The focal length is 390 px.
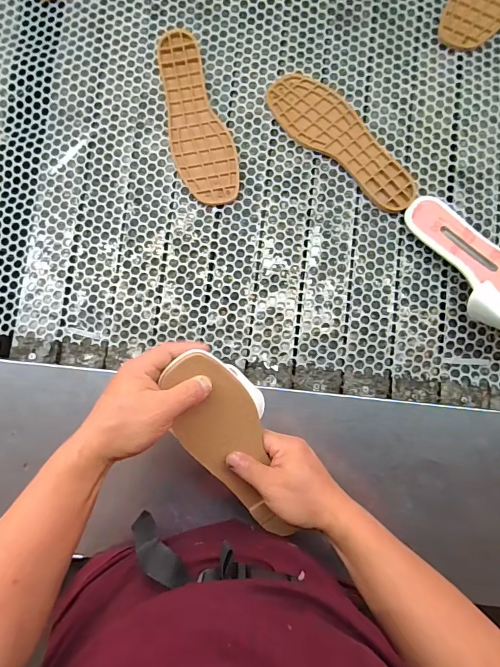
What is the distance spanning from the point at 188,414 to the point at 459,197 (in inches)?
18.96

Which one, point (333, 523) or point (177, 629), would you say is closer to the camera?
point (177, 629)

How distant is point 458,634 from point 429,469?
0.703ft

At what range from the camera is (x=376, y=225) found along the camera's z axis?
547 mm

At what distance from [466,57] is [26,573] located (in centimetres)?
80.4

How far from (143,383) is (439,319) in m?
0.407

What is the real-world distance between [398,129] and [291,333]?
336mm

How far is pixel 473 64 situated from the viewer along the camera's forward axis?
56.2cm

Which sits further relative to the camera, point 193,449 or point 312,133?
point 312,133

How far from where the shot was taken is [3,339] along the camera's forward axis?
544 mm

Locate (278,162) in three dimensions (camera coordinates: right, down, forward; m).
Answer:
(0.041, -0.247, 0.559)

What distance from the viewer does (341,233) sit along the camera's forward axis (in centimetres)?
54.7

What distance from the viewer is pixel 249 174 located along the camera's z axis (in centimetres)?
55.7

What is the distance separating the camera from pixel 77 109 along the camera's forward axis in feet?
1.850

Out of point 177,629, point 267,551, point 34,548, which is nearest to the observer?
point 177,629

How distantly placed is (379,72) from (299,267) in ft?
1.018

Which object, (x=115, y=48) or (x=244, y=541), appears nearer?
(x=244, y=541)

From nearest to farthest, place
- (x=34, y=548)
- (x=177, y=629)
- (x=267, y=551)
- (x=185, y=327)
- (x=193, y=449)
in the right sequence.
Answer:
1. (x=177, y=629)
2. (x=34, y=548)
3. (x=267, y=551)
4. (x=193, y=449)
5. (x=185, y=327)

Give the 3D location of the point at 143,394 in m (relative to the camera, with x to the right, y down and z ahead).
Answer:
(-0.096, 0.054, 0.347)

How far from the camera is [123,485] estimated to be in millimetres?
553

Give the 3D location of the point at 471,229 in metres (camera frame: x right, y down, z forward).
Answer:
(0.306, -0.144, 0.536)

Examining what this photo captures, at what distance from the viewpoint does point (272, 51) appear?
568 millimetres

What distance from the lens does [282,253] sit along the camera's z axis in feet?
1.792
